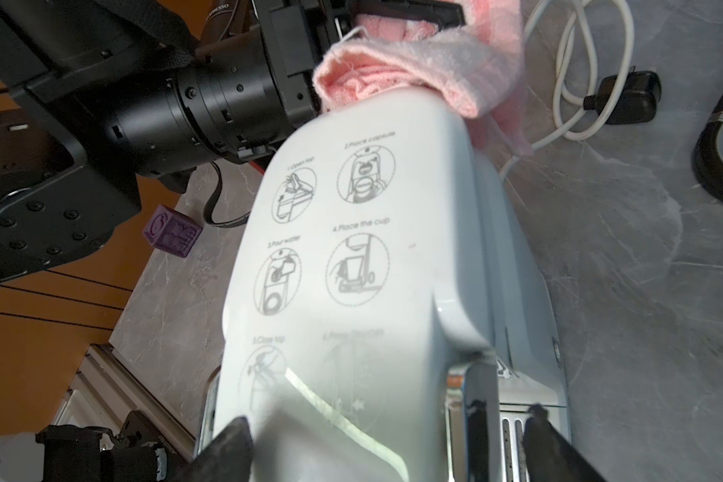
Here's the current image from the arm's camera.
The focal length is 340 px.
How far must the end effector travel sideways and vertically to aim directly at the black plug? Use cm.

22 right / 5 up

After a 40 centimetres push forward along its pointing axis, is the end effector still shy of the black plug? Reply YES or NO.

NO.

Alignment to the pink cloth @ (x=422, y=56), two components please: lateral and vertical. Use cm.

1 right / 9 up

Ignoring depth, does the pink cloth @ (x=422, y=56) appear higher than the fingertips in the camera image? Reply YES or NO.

YES.

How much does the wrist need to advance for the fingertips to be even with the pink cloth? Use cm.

9

